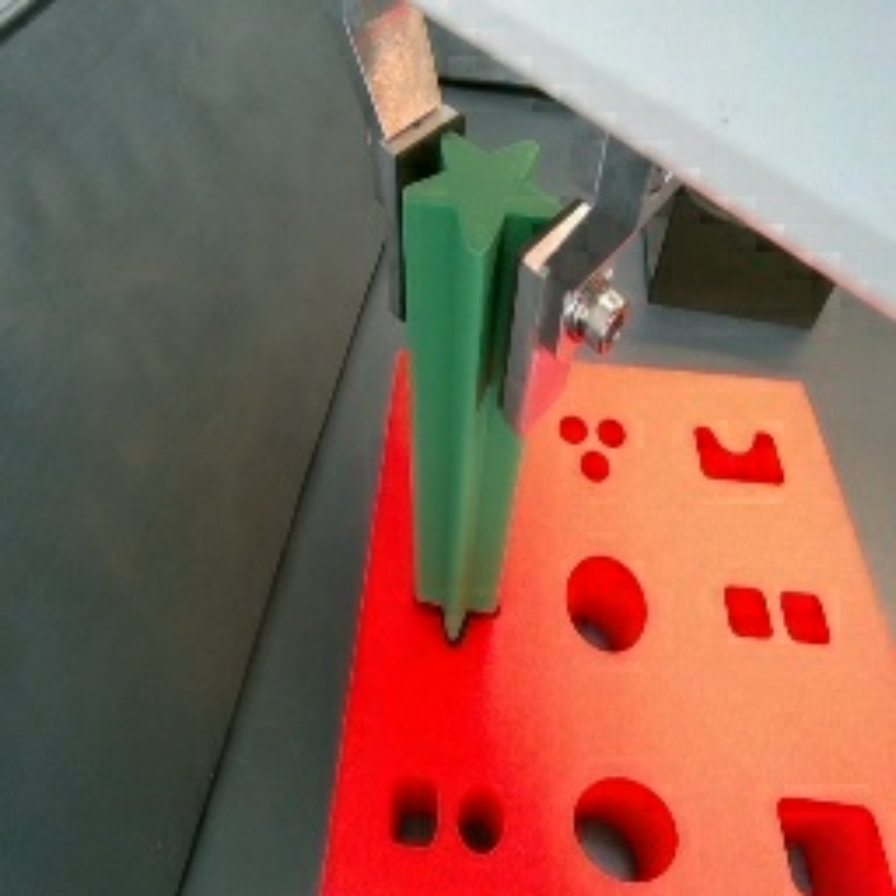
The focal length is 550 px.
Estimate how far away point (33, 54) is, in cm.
26.0
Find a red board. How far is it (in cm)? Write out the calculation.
Location: (729, 701)
Opposite edges: (362, 629), (883, 629)
Size in the image = 883 - 362 = 521 px
Real size: about 22.5 cm
Depth = focal length * real size / size in the image = 550 * 22.5 / 521 = 23.8 cm
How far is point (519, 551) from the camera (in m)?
0.254
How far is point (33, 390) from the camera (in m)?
0.229
